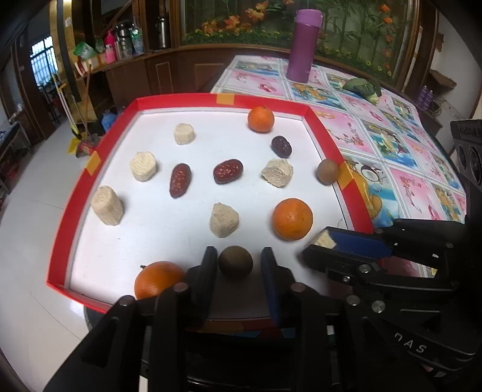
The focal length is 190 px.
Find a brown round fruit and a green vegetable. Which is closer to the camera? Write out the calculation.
Brown round fruit: at (235, 261), depth ~ 11.3 cm
Green vegetable: at (361, 86), depth ~ 38.9 cm
Compare the depths: 11.3 < 38.9
Closer to the camera: brown round fruit
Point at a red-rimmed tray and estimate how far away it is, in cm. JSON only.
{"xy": [324, 133], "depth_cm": 20.3}
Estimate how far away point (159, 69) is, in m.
1.012
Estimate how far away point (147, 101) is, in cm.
21.8
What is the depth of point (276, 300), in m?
0.073
